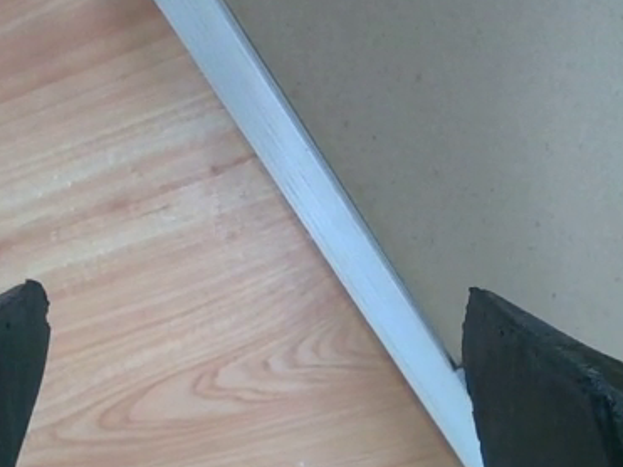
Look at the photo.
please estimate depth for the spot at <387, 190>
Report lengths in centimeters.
Somewhere near 26.0 cm.
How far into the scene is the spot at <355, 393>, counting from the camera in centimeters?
Close to 29.2 cm.
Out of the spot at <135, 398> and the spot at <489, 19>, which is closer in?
The nearer one is the spot at <489, 19>.
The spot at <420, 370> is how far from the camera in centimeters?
About 27.9 cm from the camera.
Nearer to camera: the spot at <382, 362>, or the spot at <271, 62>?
The closer one is the spot at <271, 62>.
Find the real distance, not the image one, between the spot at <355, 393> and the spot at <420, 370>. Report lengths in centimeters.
approx 3.0 cm
